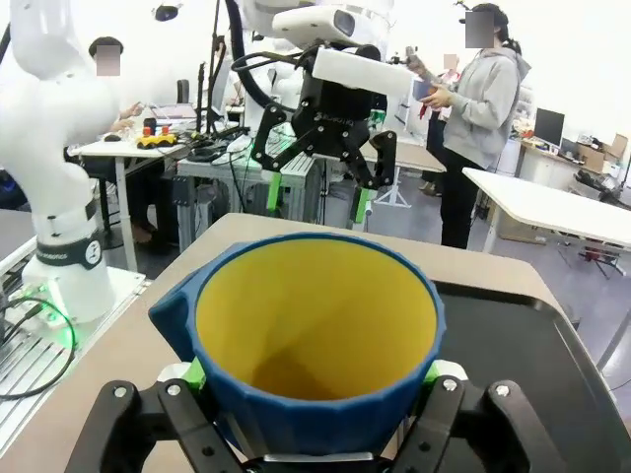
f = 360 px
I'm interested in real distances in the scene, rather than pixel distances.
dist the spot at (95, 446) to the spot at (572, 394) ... 438 millimeters
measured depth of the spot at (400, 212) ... 3308 millimeters
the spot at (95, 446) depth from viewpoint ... 66 millimeters
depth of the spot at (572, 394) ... 305 millimeters
